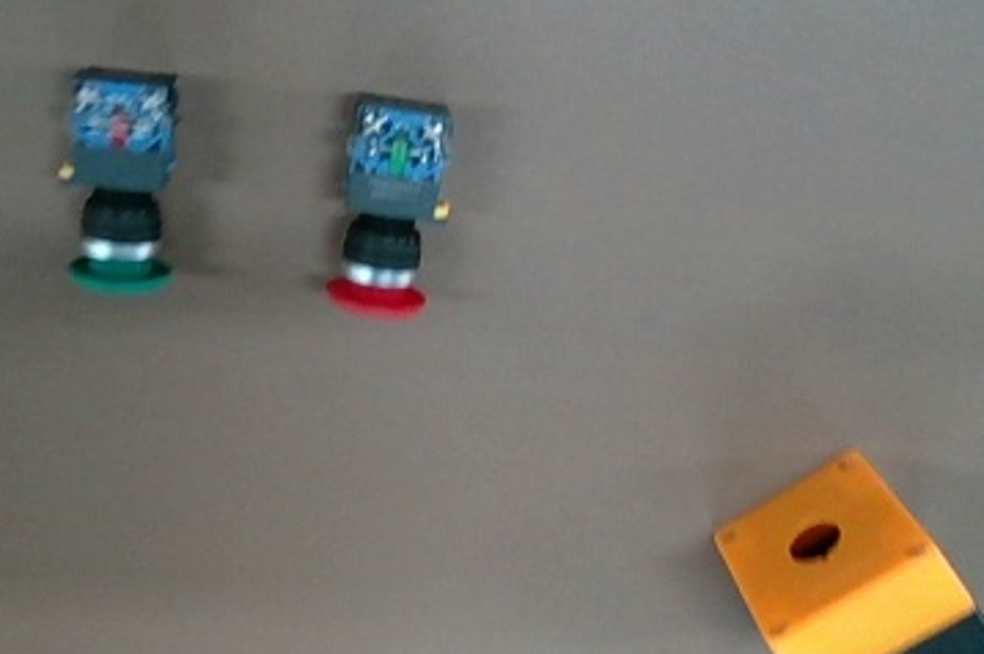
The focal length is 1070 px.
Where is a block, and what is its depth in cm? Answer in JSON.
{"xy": [856, 597], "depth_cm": 39.2}
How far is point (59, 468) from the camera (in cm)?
45.4
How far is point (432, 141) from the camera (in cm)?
37.6
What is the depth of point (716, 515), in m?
0.46
